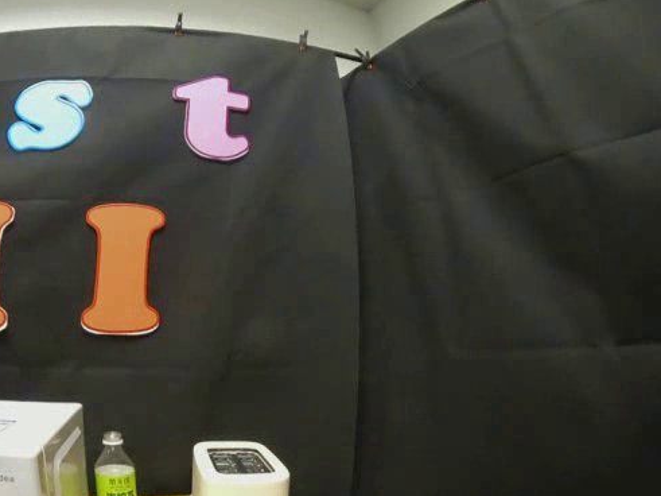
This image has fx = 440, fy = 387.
Between the surface at (284,461) and the surface at (65,167), how far is it?
That's roughly 91.6 cm.
closer one? the surface at (277,143) / the surface at (65,167)
The surface at (65,167) is in front.
Depth to the surface at (111,247), please.
It's about 84.0 cm away.
does the surface at (81,99) sit further than 40 cm away from the lens
yes
Estimate how far from the lens the surface at (107,225) is.
Depth: 85.1 cm.
What distance separates the surface at (408,328) from the camera?
Its depth is about 93.4 cm.
How far off is the surface at (284,461) from whoever took this picture?
83.3 cm or so.
